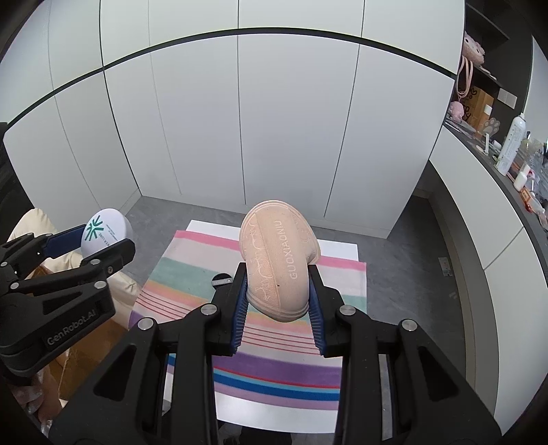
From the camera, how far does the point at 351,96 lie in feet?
2.31

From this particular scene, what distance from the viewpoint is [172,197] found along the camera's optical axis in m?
1.38

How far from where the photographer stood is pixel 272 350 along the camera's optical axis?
16.06 inches

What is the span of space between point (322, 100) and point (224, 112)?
437 millimetres

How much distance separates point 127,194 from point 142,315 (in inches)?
47.44

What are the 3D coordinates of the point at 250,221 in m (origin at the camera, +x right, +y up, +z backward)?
(-0.013, -0.003, -0.117)

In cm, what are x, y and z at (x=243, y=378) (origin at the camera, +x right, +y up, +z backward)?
(-6.9, -35.5, -35.8)

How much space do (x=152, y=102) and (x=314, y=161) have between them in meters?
0.92

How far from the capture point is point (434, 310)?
85.2 centimetres

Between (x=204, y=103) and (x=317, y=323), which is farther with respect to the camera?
(x=204, y=103)

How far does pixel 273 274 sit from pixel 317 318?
2.9cm

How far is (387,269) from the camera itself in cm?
106.2

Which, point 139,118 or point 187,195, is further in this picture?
point 187,195

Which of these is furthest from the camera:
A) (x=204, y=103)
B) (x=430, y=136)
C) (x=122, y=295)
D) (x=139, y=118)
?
(x=139, y=118)

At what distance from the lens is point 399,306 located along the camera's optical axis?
89.9cm

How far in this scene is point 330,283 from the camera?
20.94 inches

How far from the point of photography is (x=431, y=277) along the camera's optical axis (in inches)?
39.53

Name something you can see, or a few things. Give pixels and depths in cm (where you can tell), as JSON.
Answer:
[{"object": "dark counter", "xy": [506, 183]}, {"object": "peach slipper", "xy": [279, 263], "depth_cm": 9.8}, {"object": "black round compact", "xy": [222, 279]}, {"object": "rug", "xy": [274, 373], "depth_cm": 37.0}]
